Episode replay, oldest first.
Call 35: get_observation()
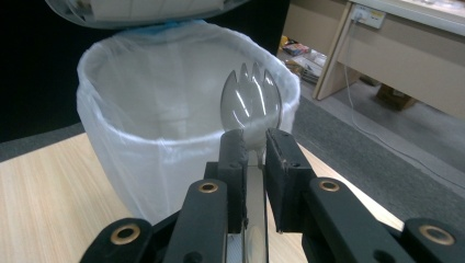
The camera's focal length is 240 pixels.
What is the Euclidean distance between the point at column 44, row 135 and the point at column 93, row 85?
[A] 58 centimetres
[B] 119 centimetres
B
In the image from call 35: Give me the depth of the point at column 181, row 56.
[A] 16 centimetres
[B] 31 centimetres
B
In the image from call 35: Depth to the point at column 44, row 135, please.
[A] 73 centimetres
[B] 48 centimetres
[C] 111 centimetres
C
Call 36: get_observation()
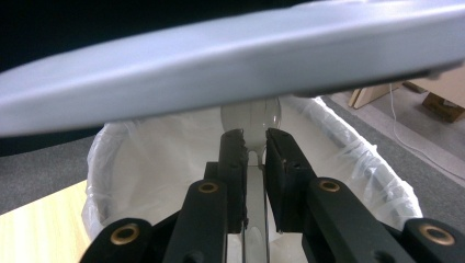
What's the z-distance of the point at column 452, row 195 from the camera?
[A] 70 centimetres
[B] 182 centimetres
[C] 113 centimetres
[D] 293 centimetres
C
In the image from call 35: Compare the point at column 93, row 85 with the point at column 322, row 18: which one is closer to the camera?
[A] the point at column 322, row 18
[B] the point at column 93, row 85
B
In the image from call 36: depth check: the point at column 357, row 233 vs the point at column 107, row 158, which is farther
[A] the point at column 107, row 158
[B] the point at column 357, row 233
A
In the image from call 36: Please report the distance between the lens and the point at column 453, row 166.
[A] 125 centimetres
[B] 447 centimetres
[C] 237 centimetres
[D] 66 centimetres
A
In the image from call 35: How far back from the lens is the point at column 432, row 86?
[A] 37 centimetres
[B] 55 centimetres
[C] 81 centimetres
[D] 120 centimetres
D
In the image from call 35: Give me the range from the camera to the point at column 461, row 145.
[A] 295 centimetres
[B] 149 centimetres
B
